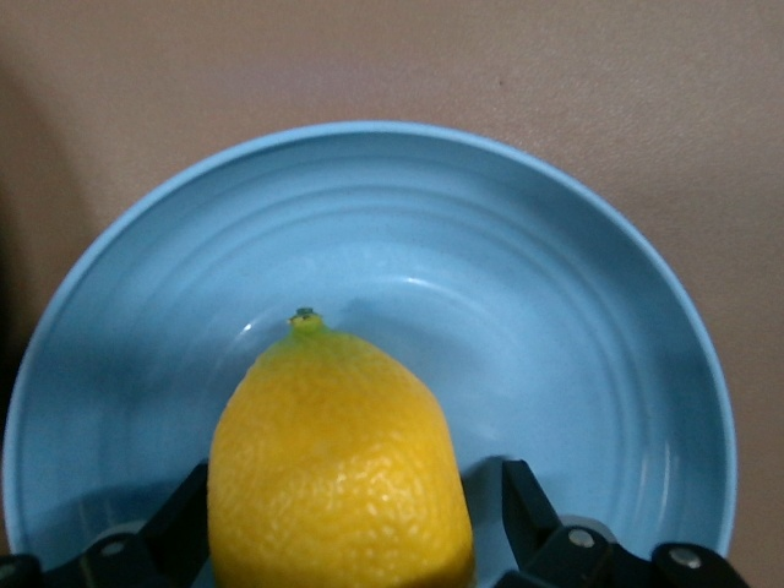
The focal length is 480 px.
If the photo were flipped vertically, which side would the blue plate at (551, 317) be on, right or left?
right
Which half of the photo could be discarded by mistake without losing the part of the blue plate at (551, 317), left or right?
left
